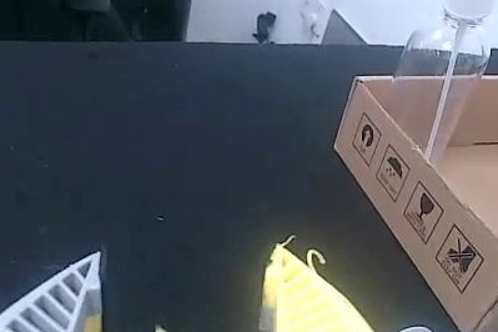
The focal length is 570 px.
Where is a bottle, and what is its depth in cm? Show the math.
Position in the image: (446, 54)
Endpoints: (428, 26), (488, 56)
Apparent size = sqrt((488 - 428)^2 + (56 - 26)^2) = 67 px
Real size ≈ 3.3 cm
Distance = focal length * real size / apparent size = 570 * 3.3 / 67 = 28.1 cm
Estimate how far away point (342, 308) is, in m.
0.107
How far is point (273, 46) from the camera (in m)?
0.463
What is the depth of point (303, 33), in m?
1.577
